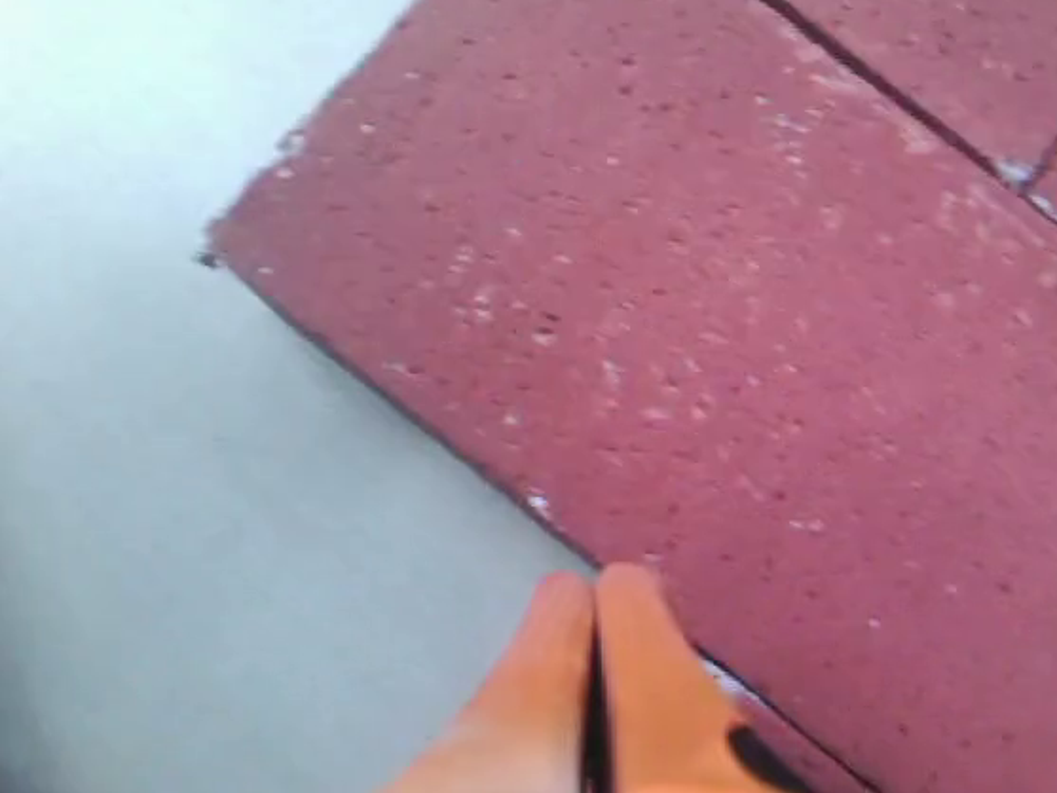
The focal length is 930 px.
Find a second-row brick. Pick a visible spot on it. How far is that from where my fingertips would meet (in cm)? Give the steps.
Where the fingertips would meet: pixel (599, 642), depth ≈ 12.0 cm
Second-row brick: pixel (799, 359), depth ≈ 19.2 cm
Forward = object depth − fingertip depth = 19.2 − 12.0 = 7.2 cm
Right of the fingertips ≈ 4.1 cm
Down from the fingertips ≈ -3.9 cm
Straight-line distance = √(forward² + right² + down²) = √(7.2² + 4.1² + (-3.9)²) = 9.2 cm
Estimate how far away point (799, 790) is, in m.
0.072
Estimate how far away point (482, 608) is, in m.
0.224
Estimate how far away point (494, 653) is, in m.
0.222
